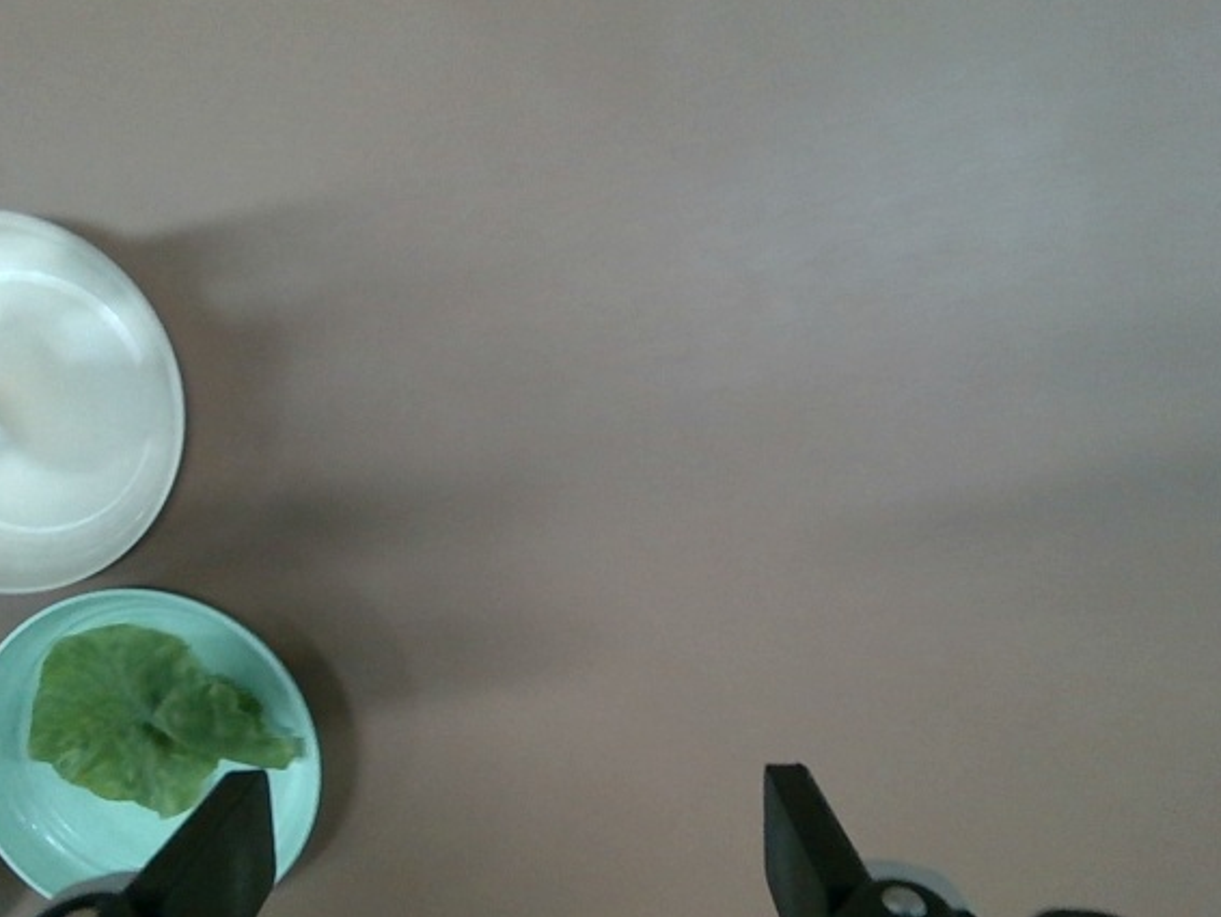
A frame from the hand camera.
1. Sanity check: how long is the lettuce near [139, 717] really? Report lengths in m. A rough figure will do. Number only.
0.14
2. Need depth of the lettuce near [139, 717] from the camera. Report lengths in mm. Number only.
438
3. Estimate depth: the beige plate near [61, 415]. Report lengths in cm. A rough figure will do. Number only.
44
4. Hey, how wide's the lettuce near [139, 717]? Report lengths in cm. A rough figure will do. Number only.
9
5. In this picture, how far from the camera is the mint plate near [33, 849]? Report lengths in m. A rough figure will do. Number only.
0.45
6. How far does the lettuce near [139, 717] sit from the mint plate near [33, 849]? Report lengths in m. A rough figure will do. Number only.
0.10
